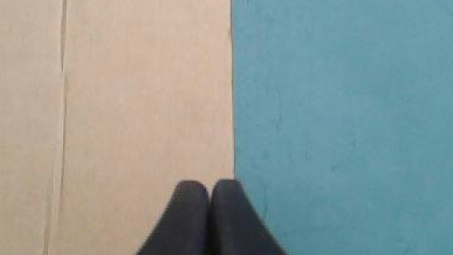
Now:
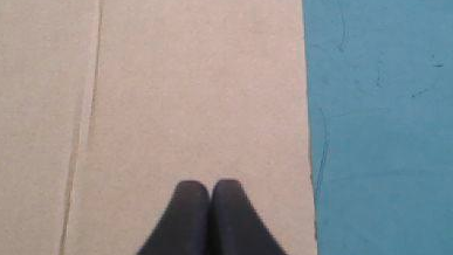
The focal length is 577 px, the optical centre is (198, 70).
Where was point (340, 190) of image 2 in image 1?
hidden
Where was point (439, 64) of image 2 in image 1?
[353, 141]
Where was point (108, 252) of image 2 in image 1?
out of view
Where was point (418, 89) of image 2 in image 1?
[336, 162]
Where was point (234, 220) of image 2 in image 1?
on the gripper
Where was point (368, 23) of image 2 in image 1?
[300, 106]
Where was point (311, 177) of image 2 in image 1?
hidden
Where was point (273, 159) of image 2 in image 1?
hidden
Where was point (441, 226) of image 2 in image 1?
out of view
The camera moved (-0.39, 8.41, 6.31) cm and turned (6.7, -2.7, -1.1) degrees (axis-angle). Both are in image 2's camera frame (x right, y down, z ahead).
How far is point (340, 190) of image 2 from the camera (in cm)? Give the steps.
Match in image 1: hidden, so can't triangulate
Depth ~ 24.0 cm
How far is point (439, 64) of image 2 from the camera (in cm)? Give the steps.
Match in image 1: (353, 141)
Lens distortion: small
With the camera's turn undone = (353, 141) rotated by (-6.7, 2.7, 1.1) degrees = (384, 216)
Parallax in y = 216 - 64 = 152 px
Pixels from centre = 216 - 70 = 146 px
Depth = (focal length * move down - pixels from centre * move ahead) / parallax = (577 * 8.41 - 146 * 6.31) / 152 = (4852.57 - 921.26) / 152 = 3931.31 / 152 = 25.9 cm
